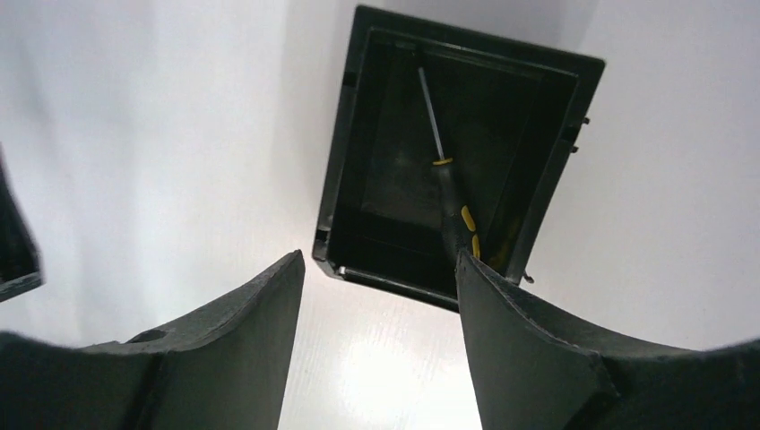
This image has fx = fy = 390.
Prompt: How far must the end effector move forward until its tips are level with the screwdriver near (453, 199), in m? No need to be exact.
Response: 0.10m

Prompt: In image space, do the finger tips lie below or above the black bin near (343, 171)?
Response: below

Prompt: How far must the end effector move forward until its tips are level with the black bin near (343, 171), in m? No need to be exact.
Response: 0.07m

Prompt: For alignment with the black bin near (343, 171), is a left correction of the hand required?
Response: yes

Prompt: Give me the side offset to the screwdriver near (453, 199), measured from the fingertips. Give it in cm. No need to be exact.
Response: right 5cm

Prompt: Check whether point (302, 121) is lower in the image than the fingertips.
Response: no

